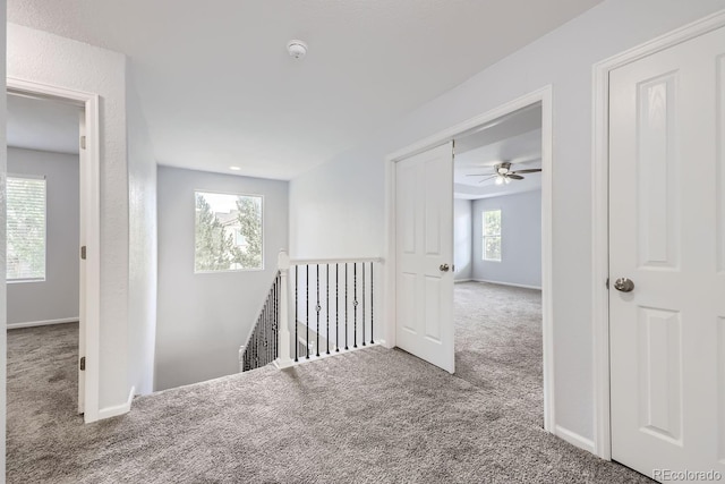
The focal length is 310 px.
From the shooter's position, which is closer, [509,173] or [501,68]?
[501,68]

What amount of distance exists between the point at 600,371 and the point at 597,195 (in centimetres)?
90

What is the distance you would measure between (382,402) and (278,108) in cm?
259

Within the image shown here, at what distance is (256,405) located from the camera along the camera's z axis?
6.84ft

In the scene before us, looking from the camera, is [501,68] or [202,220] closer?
[501,68]

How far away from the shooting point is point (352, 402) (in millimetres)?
2104

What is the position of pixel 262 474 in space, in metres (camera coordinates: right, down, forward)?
(-0.48, 1.12, 1.47)

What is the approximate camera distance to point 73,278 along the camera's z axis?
169 inches

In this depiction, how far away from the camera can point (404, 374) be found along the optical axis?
2547 millimetres

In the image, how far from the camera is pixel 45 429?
71.0 inches

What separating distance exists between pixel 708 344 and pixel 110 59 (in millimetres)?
3511

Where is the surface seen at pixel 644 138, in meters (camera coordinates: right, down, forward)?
(1.32, -0.48, 1.44)

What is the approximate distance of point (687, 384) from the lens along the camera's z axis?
4.36 ft

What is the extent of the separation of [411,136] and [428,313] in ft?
5.44

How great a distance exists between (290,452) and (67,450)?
118cm

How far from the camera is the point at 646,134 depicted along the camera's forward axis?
1430 millimetres

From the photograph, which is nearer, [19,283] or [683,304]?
[683,304]

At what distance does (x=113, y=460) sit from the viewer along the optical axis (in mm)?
1548

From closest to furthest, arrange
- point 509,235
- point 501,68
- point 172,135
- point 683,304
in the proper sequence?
1. point 683,304
2. point 501,68
3. point 172,135
4. point 509,235

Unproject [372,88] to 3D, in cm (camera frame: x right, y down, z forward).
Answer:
(8, -124, 247)

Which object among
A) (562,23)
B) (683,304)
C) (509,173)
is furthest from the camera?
(509,173)

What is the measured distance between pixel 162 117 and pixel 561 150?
3.40 m

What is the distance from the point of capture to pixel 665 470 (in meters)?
1.39
